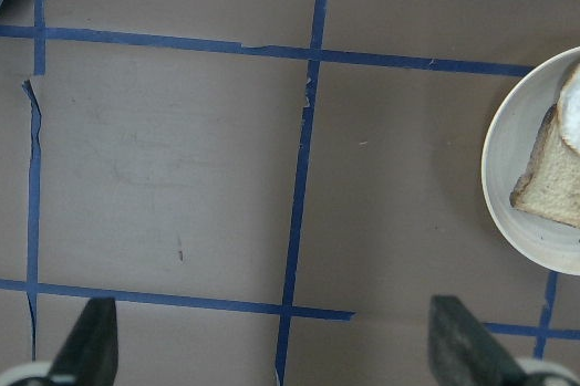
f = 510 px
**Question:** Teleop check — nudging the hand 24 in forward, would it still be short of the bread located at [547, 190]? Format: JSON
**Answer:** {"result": false}

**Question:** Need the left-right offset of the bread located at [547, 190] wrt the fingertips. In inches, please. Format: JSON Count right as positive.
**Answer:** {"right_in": 10.2}

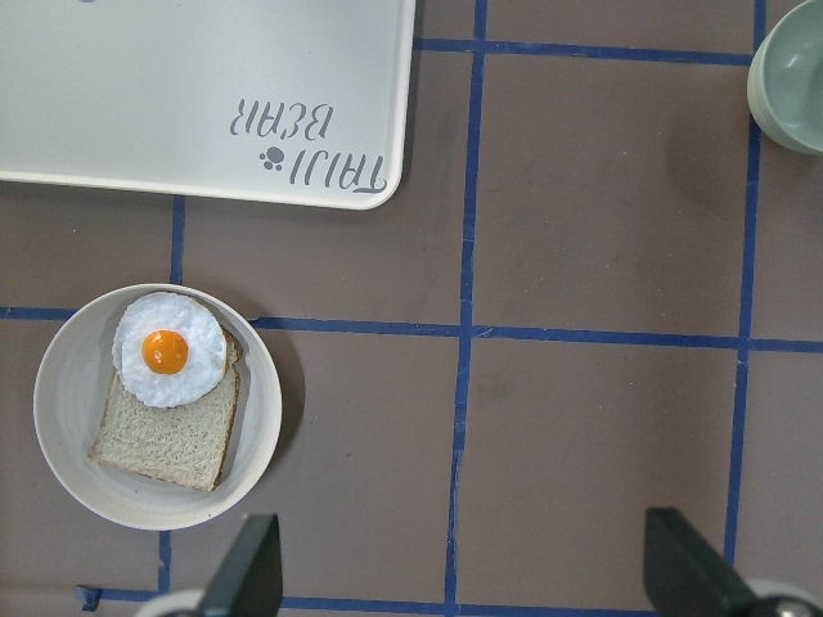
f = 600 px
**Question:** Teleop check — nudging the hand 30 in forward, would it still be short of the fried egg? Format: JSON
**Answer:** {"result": false}

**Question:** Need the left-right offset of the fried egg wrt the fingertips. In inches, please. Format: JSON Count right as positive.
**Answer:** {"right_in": -8.1}

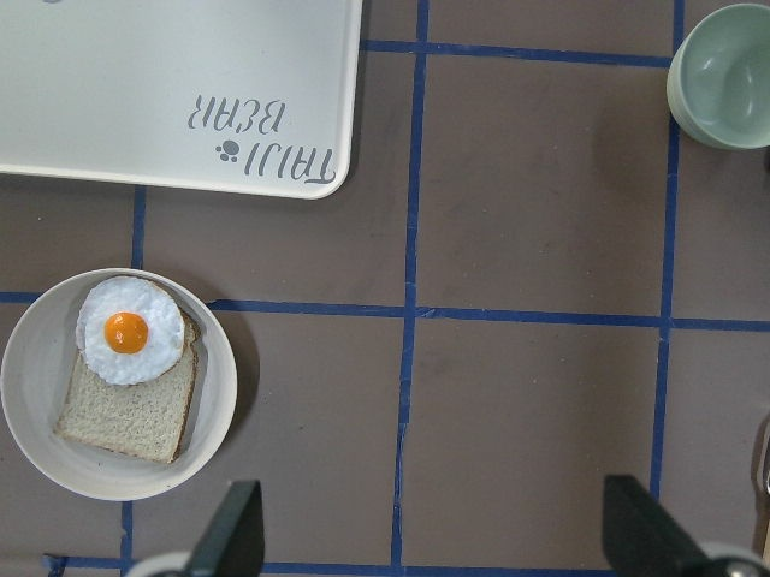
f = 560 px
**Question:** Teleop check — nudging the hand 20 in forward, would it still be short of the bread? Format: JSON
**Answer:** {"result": false}

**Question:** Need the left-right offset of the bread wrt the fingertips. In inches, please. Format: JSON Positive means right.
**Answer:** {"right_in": -9.2}

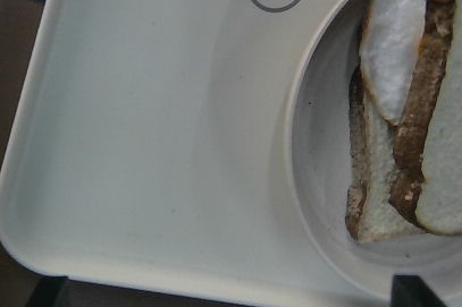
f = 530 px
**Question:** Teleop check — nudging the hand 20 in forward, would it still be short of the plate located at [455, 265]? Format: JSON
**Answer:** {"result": false}

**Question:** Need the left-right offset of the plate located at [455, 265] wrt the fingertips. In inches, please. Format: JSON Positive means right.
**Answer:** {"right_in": 6.2}

